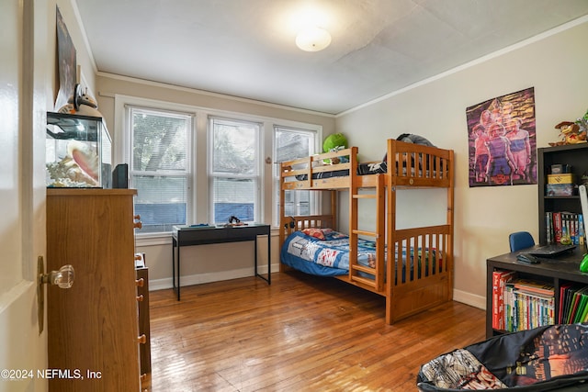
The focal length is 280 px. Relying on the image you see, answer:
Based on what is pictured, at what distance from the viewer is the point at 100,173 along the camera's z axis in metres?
1.22

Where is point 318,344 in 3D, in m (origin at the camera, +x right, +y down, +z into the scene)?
(0.18, 1.12, 2.08)

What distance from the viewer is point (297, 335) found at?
2.21 metres

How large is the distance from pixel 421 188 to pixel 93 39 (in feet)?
11.6

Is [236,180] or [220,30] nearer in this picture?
[220,30]

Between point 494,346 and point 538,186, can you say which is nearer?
point 494,346

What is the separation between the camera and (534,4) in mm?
1943

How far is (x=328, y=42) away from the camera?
2168 millimetres

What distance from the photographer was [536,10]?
2.01 metres

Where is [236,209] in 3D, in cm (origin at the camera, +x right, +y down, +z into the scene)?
(-80, 19, 386)

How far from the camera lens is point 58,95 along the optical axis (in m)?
1.59

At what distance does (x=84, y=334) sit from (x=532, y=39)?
142 inches

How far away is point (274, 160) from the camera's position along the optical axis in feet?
13.5

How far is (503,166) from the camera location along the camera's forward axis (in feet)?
8.36

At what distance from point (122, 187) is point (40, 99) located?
64 centimetres

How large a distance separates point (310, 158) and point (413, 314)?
6.60 ft

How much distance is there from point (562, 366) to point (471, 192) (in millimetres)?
2142

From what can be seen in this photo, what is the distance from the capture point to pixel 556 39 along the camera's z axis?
7.36 ft

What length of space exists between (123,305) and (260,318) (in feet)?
5.53

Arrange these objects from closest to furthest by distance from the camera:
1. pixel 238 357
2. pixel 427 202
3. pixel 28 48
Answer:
pixel 28 48, pixel 238 357, pixel 427 202

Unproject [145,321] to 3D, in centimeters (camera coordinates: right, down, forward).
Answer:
(-90, 76, 167)

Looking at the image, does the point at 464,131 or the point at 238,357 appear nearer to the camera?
the point at 238,357

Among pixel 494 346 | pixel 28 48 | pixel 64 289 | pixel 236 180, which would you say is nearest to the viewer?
pixel 28 48
